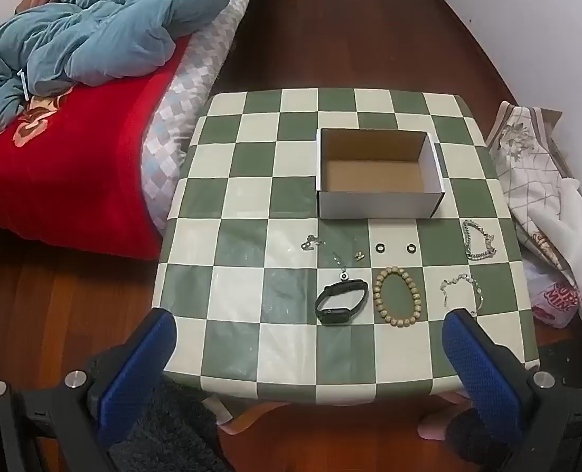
> Distance of the spot at (60, 141) from the lens? [cm] Digits only.
57.8
> distance camera the spot at (300, 138)
[cm] Digits only.
57.5
> Can you tell me which is farther away, the spot at (363, 21) or the spot at (185, 231)?
spot at (363, 21)
> What depth would a depth sensor at the camera report for the spot at (91, 377)? [cm] Digits only.
7.1
> Now find how far the spot at (91, 377) is from the spot at (294, 280). [cm] Digits only.
39.0
> Give me the depth of the spot at (294, 280). [cm] Digits only.
45.5
> How far does the spot at (283, 228) lie from the point of view of this shot? [cm] Digits only.
49.4
